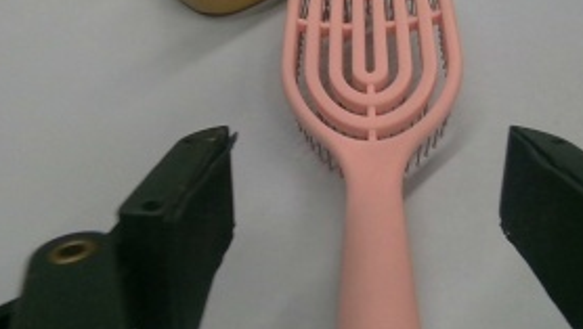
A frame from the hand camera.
Which has the larger depth value, the brush handle located at column 378, row 279 or the spot at pixel column 122, row 53?
=> the spot at pixel column 122, row 53
Less than 30 cm from the camera: is that where the spot at pixel column 418, row 246 is?
=> yes
i need the depth for the spot at pixel column 307, row 103
Measure in cm. Round it.
=> 19 cm
Find the real distance, not the image one, between the spot at pixel column 321, row 7 and the brush handle located at column 378, row 279. Measure in cm. Round it.
=> 12 cm
